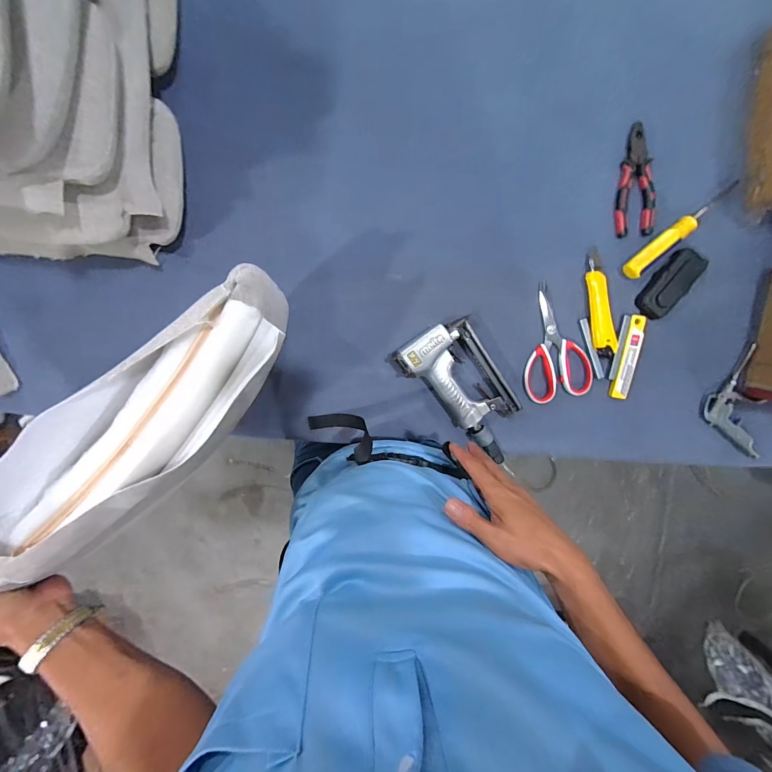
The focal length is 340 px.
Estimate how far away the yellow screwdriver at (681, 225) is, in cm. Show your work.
Edges: (624, 276), (738, 180)
Physical size across the line of sight ≈ 22.1 cm
Size in the image = √((738 - 624)² + (276 - 180)²) = 149 px
Distance from the camera = focal length × physical size / size in the image = 340 × 22.1 / 149 = 50.4 cm
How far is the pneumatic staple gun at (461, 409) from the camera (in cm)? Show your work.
Edges: (390, 354), (504, 461)
Physical size across the line of sight ≈ 25.0 cm
Size in the image = √((504 - 390)² + (461 - 354)²) = 156 px
Distance from the camera = focal length × physical size / size in the image = 340 × 25.0 / 156 = 54.5 cm
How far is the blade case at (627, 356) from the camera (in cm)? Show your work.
Edges: (637, 314), (616, 399)
Physical size across the line of sight ≈ 14.1 cm
Size in the image = √((637 - 616)² + (399 - 314)²) = 88 px
Distance from the camera = focal length × physical size / size in the image = 340 × 14.1 / 88 = 54.5 cm
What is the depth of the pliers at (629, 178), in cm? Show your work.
Edges: (640, 121), (640, 235)
Physical size across the line of sight ≈ 17.1 cm
Size in the image = 235 - 121 = 114 px
Distance from the camera = focal length × physical size / size in the image = 340 × 17.1 / 114 = 51.0 cm
